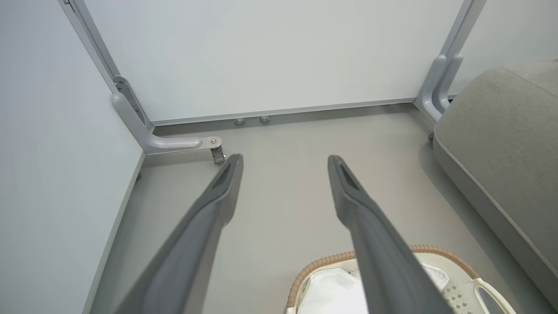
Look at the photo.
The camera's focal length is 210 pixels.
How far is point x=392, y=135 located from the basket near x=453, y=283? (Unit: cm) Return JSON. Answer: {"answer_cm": 56.1}
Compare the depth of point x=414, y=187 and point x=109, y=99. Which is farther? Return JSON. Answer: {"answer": "point x=414, y=187"}
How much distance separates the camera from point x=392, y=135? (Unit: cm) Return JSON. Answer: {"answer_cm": 79.1}
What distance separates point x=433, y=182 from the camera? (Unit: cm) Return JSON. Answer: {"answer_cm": 63.4}
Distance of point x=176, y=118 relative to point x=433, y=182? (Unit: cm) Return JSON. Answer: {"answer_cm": 87.0}
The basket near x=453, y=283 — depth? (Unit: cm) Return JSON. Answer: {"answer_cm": 34.3}
